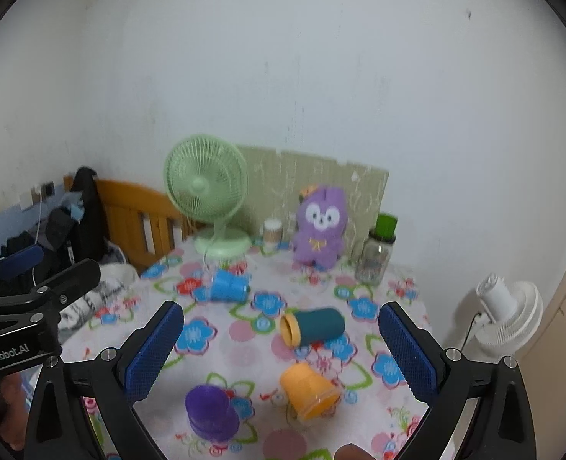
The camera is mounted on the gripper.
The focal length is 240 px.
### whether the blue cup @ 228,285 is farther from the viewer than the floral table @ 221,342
yes

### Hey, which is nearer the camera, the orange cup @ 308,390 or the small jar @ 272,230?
the orange cup

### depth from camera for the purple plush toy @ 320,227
610 mm

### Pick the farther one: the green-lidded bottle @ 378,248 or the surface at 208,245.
the surface at 208,245

